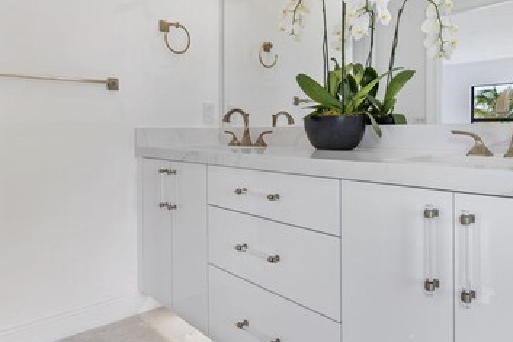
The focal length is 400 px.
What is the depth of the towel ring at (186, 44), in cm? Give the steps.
Endpoints: (175, 21), (175, 54)
Actual size ≈ 17.3 cm
Apparent size = 54 − 21 = 33 px
Distance = focal length × actual size / apparent size = 400 × 17.3 / 33 = 209.7 cm
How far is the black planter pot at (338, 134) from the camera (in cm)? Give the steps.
Endpoints: (303, 128), (366, 127)
Actual size ≈ 22.2 cm
Apparent size = √((366 − 303)² + (128 − 127)²) = 63 px
Distance = focal length × actual size / apparent size = 400 × 22.2 / 63 = 141.0 cm
